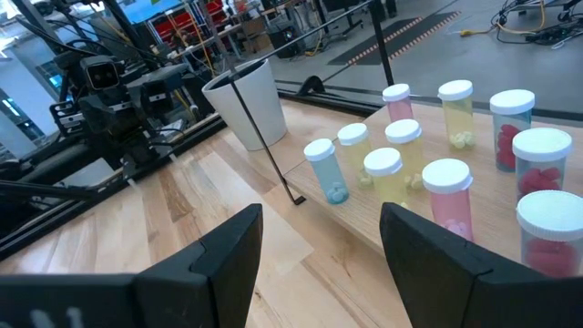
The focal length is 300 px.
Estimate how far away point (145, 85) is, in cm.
54.2
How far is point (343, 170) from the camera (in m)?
0.327
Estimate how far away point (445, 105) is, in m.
0.272
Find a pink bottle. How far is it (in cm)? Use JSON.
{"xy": [395, 94], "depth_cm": 29.5}
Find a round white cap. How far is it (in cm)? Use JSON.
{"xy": [446, 174], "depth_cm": 18.2}
